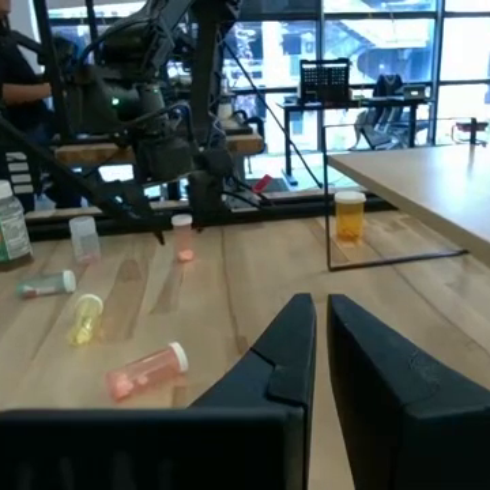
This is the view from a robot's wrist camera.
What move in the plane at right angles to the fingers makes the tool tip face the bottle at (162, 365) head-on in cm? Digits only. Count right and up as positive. [-11.4, -17.1]
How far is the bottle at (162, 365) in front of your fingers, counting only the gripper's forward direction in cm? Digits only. 21.0
